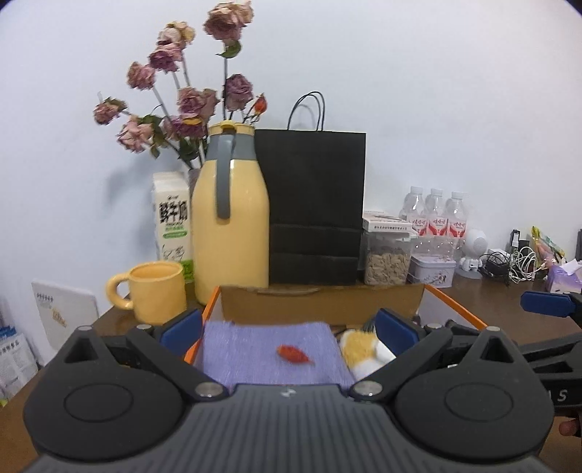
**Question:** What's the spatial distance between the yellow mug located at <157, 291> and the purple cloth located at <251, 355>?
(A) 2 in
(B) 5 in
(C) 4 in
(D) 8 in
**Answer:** D

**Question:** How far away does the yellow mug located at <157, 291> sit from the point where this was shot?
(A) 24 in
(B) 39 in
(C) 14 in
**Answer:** C

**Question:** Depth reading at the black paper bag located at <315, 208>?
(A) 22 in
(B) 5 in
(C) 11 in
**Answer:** A

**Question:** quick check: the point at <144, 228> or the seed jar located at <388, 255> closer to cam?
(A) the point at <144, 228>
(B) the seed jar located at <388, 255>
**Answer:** B

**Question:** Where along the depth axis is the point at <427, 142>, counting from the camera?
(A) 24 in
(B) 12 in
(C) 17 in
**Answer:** A

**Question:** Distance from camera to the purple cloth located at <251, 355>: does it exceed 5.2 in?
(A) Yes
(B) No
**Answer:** A

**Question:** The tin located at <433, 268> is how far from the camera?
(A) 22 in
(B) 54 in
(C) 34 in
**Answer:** A

